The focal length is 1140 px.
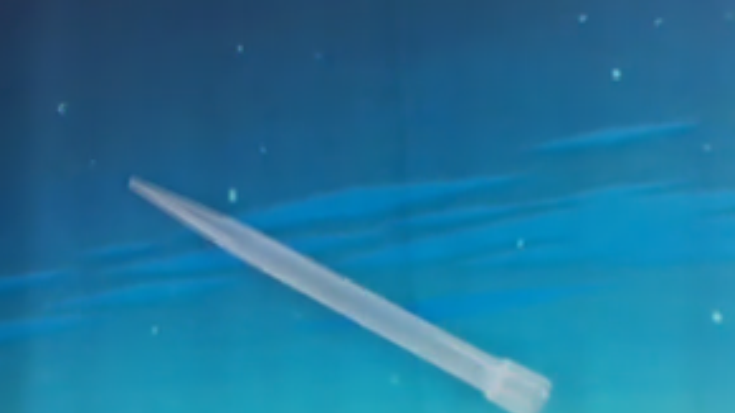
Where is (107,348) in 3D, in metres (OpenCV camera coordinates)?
(-0.085, 0.046, 0.368)

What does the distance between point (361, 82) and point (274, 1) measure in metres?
0.039

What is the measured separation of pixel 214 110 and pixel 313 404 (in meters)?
0.102

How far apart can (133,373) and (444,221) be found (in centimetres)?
11.4

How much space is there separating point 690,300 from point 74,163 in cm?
20.6

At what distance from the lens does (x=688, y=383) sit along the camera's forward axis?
14.97 inches

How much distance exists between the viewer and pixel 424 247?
1.239 ft

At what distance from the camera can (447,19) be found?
385 mm

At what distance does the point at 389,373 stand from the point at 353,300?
0.088 ft

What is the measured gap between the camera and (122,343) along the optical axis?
0.368 meters

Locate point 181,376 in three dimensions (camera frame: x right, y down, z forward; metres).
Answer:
(-0.061, 0.055, 0.369)

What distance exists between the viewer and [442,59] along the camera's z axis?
1.258 ft

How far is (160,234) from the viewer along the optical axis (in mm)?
372

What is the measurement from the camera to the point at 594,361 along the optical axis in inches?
14.91

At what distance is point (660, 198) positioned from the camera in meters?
0.385

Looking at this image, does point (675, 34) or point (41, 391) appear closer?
point (41, 391)

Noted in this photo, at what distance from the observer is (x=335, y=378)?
37.2 cm

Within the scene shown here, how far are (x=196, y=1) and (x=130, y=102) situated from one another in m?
0.040

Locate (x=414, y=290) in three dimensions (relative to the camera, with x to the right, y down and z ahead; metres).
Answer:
(0.015, 0.027, 0.376)
